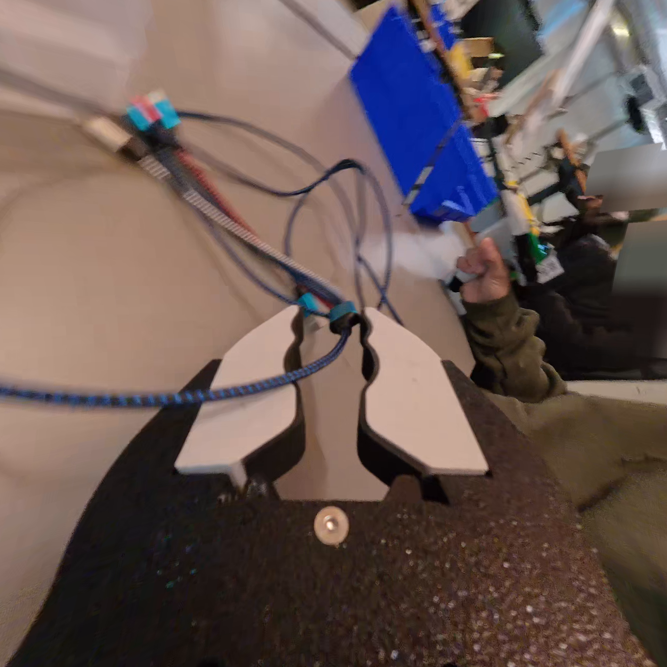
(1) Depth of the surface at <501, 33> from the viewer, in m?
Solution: 4.648 m
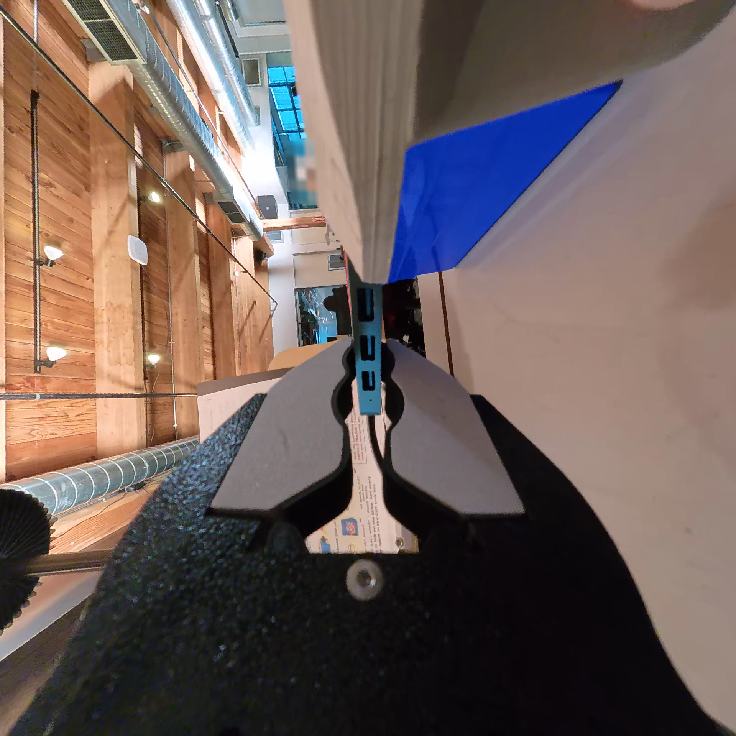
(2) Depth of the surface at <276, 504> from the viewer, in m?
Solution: 0.064 m
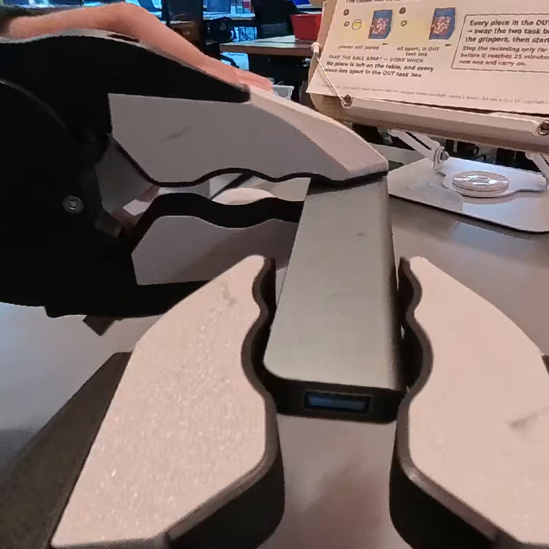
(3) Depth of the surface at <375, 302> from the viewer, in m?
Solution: 0.112 m
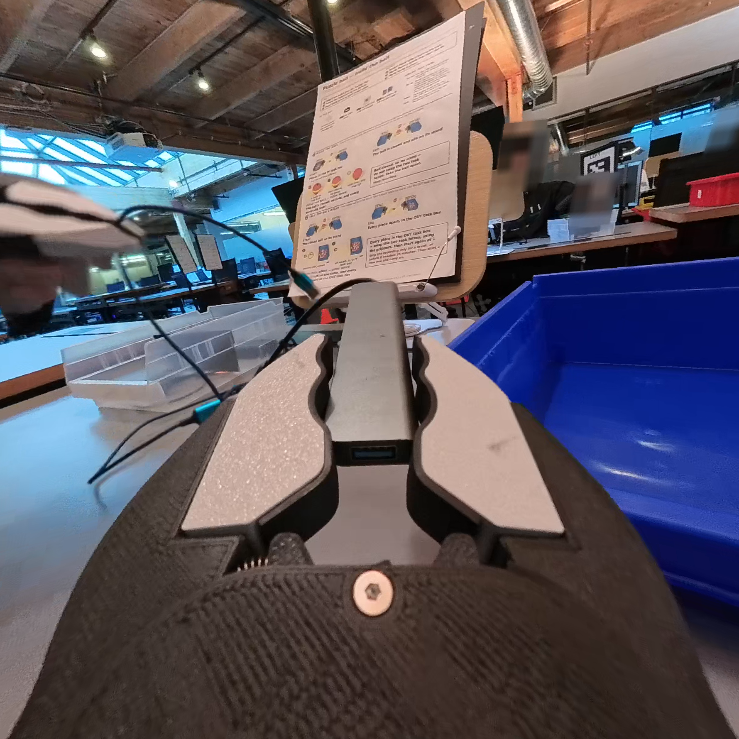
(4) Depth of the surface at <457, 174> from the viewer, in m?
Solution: 0.447 m
